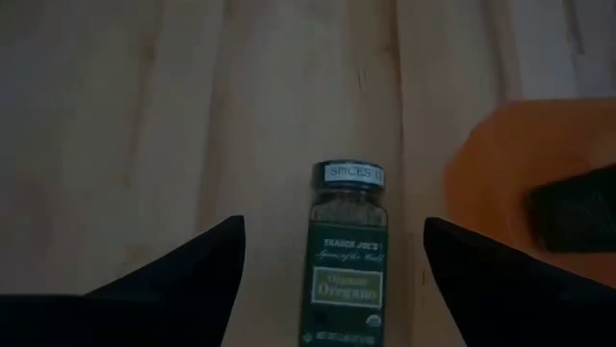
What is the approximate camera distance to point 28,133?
0.713 feet

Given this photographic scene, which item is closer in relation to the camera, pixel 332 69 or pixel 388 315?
pixel 388 315

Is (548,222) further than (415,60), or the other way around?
(415,60)

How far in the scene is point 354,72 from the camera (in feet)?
0.77

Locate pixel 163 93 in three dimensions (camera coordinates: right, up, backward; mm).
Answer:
(-108, 59, -227)

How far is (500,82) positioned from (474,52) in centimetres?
3.1

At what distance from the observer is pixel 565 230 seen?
18.1 centimetres

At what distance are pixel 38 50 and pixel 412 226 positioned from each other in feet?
0.99

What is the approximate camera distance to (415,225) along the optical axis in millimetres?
206

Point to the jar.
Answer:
[348, 252]

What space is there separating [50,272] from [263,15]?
23.0 centimetres

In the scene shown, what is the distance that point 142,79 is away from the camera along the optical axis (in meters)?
0.23

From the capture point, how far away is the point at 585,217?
16.7 cm

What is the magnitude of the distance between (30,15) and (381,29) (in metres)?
0.28

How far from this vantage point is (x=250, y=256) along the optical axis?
0.20m

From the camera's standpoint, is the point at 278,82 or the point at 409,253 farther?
the point at 278,82

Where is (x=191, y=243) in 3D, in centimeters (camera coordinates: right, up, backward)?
(-3.2, -1.8, -8.3)

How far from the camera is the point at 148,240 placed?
0.20m
